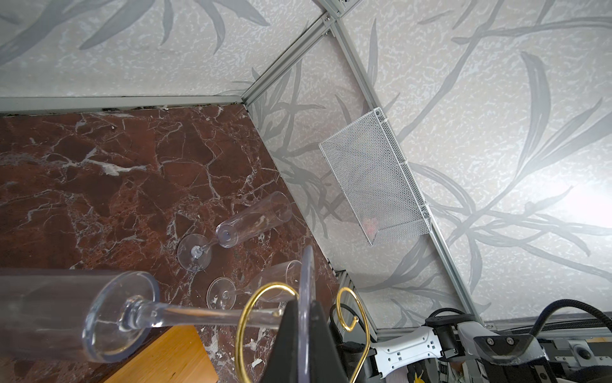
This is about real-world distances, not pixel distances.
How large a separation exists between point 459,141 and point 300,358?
69.1cm

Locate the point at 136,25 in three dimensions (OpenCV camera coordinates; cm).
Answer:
(-26.6, -24.4, 33.8)

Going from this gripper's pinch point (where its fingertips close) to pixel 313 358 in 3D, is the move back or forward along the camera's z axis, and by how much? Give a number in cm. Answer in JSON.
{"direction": "back", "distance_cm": 3.0}

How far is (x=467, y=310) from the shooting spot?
2.349ft

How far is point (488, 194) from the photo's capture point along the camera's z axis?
23.52 inches

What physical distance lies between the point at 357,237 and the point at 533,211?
0.489 metres

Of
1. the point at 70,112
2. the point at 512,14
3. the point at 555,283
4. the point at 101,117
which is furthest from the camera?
the point at 555,283

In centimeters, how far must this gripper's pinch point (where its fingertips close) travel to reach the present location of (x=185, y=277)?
39.9

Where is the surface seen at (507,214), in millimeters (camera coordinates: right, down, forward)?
(563, 63, 595)

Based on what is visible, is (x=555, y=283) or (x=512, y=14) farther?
(x=555, y=283)

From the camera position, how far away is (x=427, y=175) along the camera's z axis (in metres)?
0.644

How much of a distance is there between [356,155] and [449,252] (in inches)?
16.71

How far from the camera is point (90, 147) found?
1.185ft

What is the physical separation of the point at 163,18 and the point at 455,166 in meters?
0.735

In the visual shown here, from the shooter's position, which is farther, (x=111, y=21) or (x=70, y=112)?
(x=70, y=112)

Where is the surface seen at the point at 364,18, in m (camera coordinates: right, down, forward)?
(0.161, -0.435, 0.579)

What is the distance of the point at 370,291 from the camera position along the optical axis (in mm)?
868

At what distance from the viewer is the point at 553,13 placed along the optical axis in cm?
44.8

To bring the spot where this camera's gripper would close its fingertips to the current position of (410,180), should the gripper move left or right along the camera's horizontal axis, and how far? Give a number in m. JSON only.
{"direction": "right", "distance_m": 0.310}

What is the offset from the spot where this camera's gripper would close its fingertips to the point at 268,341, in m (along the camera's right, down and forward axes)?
(-0.083, 0.275, 0.404)

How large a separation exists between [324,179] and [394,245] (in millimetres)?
329

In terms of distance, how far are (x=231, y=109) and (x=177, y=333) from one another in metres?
0.557

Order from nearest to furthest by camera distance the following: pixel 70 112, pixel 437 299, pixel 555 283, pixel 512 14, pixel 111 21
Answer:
pixel 111 21 < pixel 70 112 < pixel 512 14 < pixel 555 283 < pixel 437 299

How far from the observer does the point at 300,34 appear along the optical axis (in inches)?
24.58

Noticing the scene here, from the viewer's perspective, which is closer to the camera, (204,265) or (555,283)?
(204,265)

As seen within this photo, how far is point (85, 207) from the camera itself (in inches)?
13.05

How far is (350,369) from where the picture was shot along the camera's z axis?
1.739 feet
